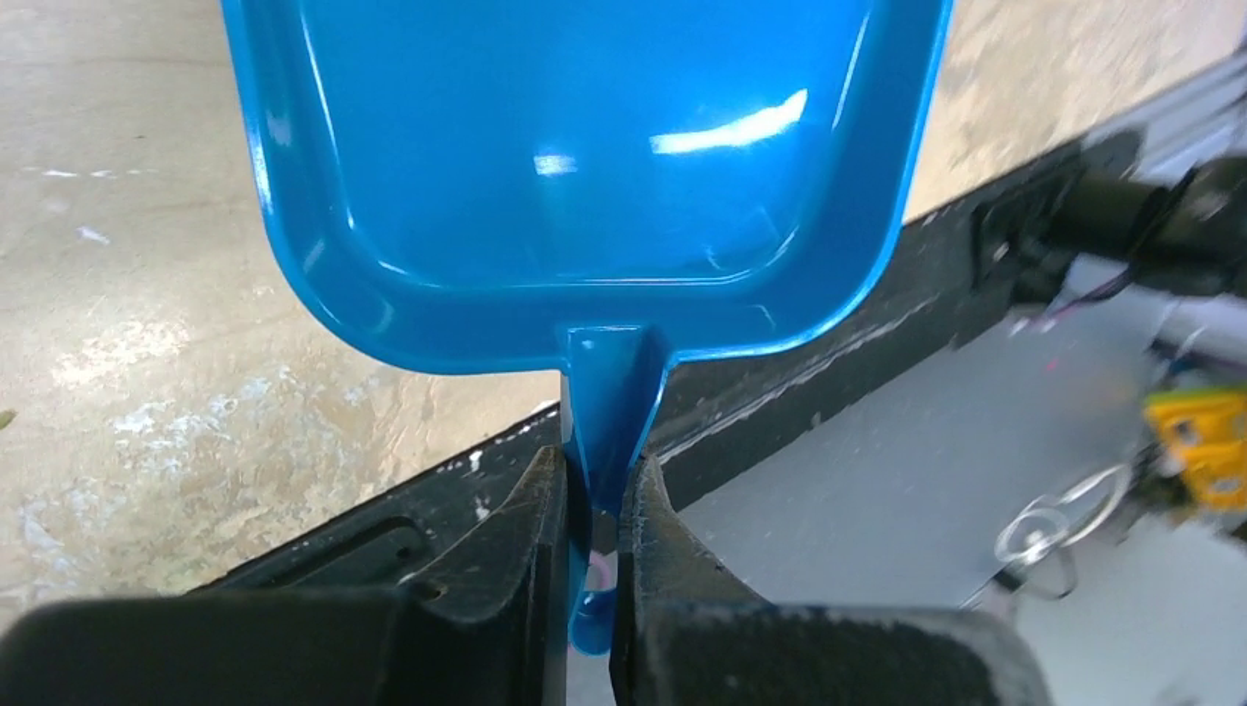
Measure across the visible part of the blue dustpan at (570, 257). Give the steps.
True size ≈ 11.3 cm
Edge pixels: (277, 257), (888, 257)
Size in pixels = 888 − 277 = 611 px
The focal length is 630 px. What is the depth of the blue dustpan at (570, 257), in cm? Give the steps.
Depth = focal length × true size ÷ size in pixels = 630 × 11.3 ÷ 611 = 11.7 cm
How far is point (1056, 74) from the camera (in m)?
0.430
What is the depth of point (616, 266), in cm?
13.7
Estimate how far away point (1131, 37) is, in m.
0.459
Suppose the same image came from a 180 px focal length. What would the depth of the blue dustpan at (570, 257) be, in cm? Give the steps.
Depth = focal length × true size ÷ size in pixels = 180 × 11.3 ÷ 611 = 3.3 cm
